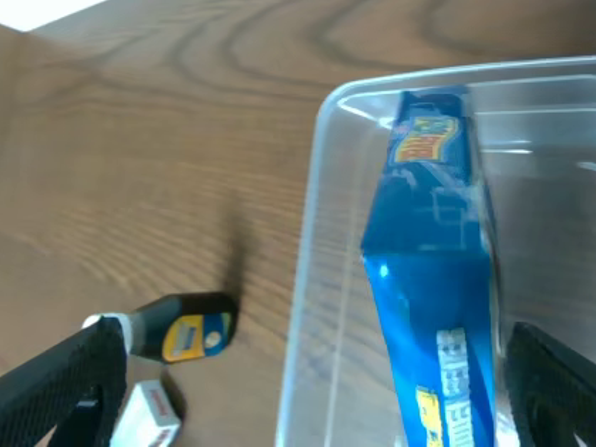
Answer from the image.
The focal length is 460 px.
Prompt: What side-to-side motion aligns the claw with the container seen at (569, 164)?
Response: Right 5.1 in.

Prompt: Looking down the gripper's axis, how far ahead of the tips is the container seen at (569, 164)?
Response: About 5.8 in.

